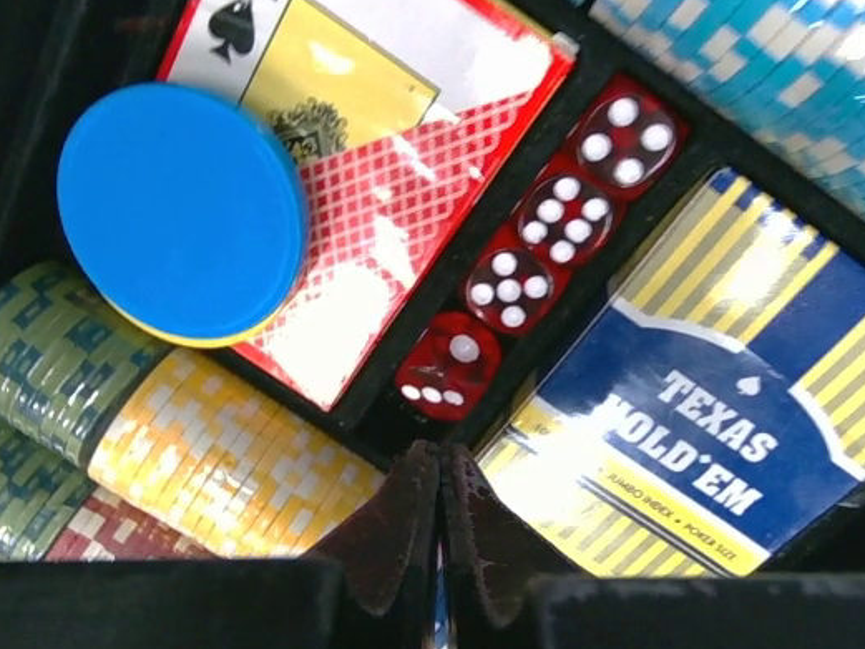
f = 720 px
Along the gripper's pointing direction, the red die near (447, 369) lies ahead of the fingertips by 2 centimeters.
